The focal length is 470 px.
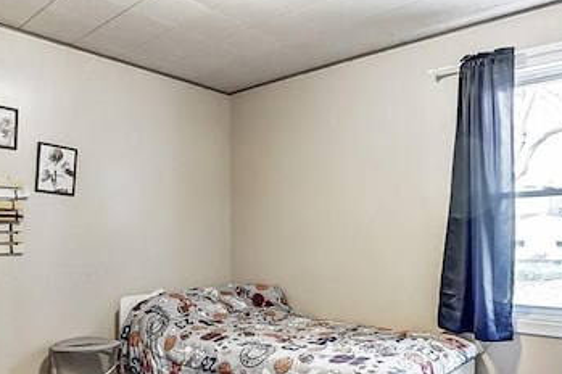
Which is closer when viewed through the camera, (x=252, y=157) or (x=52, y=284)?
(x=52, y=284)

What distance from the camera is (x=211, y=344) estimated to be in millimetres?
2646

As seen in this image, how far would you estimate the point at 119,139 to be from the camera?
3536 millimetres

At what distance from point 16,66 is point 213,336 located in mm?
2029

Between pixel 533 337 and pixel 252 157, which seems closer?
pixel 533 337

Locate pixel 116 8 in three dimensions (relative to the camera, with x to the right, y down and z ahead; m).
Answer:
(-0.91, -0.98, 2.84)

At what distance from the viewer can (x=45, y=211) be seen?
123 inches

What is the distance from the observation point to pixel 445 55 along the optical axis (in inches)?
117

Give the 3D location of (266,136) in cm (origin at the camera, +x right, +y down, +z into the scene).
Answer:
(-11, -41, 401)

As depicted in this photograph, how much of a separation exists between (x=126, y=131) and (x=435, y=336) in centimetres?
255

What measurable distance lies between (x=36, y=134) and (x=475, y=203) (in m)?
2.71

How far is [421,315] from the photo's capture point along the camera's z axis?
293 cm

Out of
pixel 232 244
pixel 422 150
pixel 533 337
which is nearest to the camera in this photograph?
pixel 533 337

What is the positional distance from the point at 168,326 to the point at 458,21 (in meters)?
2.57

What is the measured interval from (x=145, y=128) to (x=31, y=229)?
110cm

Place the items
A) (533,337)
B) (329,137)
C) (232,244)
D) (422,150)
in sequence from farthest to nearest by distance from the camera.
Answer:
(232,244) > (329,137) > (422,150) > (533,337)

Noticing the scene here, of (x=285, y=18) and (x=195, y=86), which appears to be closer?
(x=285, y=18)

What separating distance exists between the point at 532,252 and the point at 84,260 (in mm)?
2841

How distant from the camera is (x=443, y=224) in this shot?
2.87 metres

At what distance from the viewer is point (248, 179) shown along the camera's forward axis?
4123mm

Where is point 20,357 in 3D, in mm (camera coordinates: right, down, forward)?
(-1582, 1047, 2930)

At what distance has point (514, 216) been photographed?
255 cm

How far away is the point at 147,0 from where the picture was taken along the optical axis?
2737 millimetres
